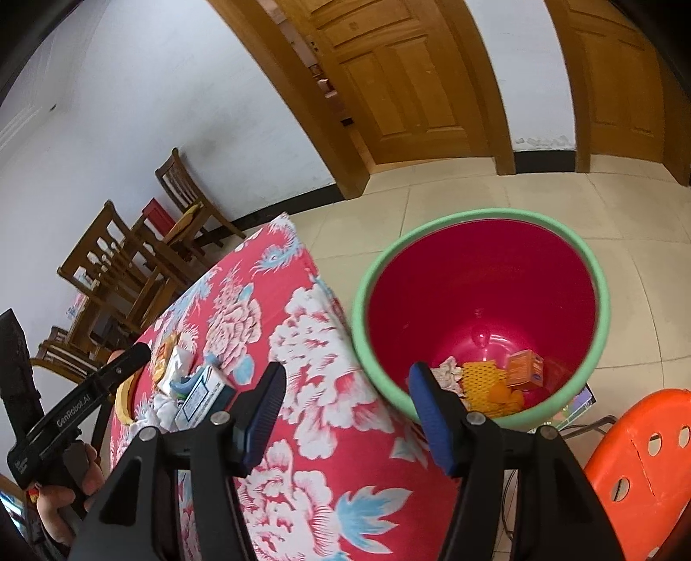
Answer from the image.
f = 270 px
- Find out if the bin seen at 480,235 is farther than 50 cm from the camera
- Nope
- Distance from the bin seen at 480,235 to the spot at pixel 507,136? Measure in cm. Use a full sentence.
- A string stretched from the spot at pixel 507,136 to the bin seen at 480,235 would measure 105.4 cm.
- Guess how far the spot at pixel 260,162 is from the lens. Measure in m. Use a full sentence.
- Seen from the camera, the spot at pixel 260,162 lies at a depth of 1.437 m.
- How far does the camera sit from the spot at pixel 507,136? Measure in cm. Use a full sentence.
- The spot at pixel 507,136 lies at roughly 87.0 cm from the camera.
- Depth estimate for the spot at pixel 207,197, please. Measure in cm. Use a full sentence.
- The spot at pixel 207,197 sits 177.2 cm from the camera.
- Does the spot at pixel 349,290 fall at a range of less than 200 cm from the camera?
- Yep
